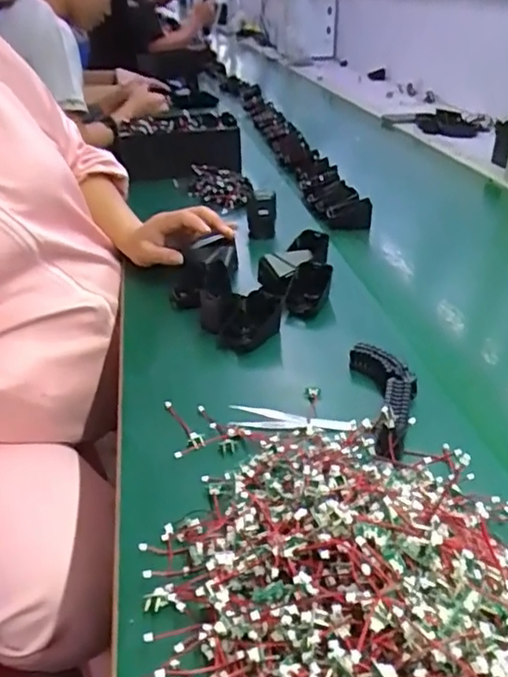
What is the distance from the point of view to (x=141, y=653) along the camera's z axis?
352mm

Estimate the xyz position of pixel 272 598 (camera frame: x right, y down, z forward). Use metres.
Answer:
(0.010, 0.149, 0.351)

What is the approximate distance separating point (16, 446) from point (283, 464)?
0.356 metres

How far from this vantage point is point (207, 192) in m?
1.110

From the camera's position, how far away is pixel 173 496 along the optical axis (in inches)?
18.01

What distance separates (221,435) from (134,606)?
0.168 meters

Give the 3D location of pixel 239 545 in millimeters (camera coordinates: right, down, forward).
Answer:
(-9, 135, 397)

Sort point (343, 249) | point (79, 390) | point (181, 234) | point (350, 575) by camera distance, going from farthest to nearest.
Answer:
point (343, 249)
point (181, 234)
point (79, 390)
point (350, 575)

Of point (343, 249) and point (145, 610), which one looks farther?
point (343, 249)

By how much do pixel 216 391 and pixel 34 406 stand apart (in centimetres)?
23.6

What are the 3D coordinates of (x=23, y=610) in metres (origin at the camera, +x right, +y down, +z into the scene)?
(-0.216, 0.254, 0.569)

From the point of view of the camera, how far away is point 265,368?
2.059 feet

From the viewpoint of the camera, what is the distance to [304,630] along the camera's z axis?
327mm

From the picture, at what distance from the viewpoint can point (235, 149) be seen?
1.287m

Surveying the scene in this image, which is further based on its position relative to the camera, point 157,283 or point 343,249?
point 343,249

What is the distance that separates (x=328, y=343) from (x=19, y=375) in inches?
13.28

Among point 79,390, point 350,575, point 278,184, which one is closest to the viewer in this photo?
point 350,575

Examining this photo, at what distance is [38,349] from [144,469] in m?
0.266

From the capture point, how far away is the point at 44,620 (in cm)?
57.0

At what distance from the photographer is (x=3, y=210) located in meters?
0.673

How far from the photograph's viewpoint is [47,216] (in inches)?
28.03

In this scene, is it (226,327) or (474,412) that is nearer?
(226,327)
